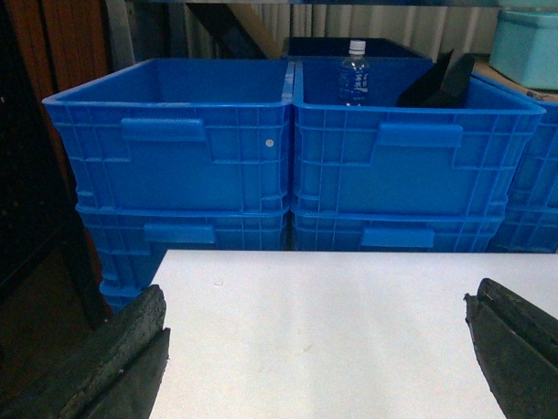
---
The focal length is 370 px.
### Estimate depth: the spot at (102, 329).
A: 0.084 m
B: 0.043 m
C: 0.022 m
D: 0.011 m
A

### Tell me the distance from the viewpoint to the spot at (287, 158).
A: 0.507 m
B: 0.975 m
A

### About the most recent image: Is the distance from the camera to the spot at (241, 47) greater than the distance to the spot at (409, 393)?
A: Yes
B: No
A

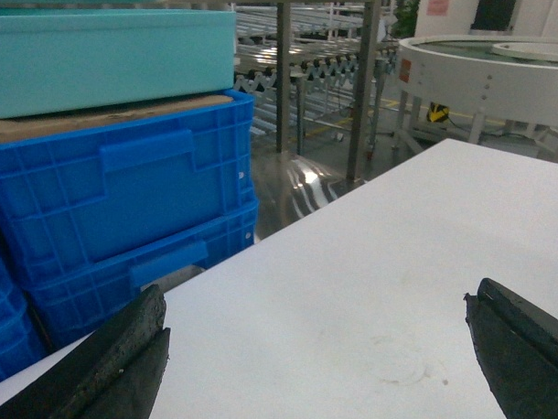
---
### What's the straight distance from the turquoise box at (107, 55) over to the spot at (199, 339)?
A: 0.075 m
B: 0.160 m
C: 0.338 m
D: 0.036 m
C

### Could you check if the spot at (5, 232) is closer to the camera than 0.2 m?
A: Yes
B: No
B

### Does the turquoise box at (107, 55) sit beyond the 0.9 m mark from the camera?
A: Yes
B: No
B

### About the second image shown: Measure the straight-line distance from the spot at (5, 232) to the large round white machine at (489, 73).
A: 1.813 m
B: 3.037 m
A

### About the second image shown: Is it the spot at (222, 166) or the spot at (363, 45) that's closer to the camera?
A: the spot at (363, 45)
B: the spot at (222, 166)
B

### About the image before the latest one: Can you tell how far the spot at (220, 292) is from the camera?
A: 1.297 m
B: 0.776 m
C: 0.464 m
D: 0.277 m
C

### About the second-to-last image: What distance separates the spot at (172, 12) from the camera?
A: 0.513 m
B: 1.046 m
B

